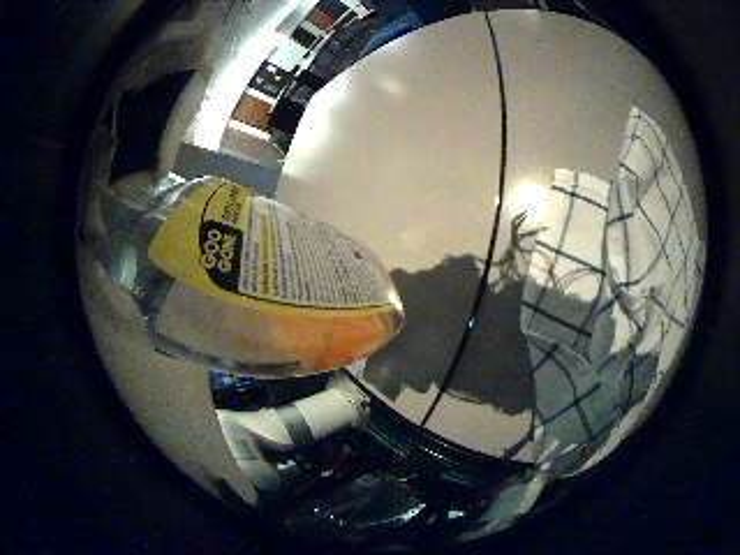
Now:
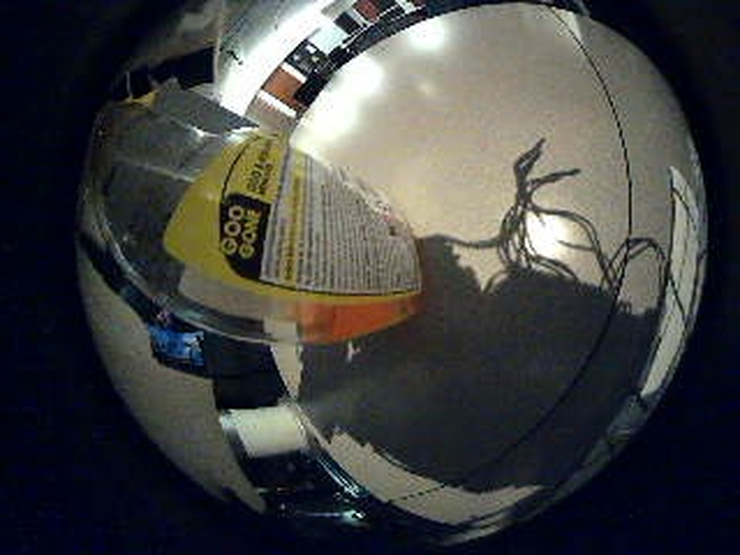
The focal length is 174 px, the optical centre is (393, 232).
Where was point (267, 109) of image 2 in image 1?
[241, 137]
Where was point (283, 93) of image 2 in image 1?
[253, 119]
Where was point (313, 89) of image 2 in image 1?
[283, 110]
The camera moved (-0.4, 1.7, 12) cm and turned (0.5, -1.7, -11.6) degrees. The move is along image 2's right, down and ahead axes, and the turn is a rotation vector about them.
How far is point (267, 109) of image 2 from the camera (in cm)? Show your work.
Same point in image 1: (241, 137)
Lens distortion: too large to triangulate
Depth by eye ≈ 267.1 cm
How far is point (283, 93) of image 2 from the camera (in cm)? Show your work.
Same point in image 1: (253, 119)
Lens distortion: too large to triangulate
Depth by eye ≈ 310.9 cm
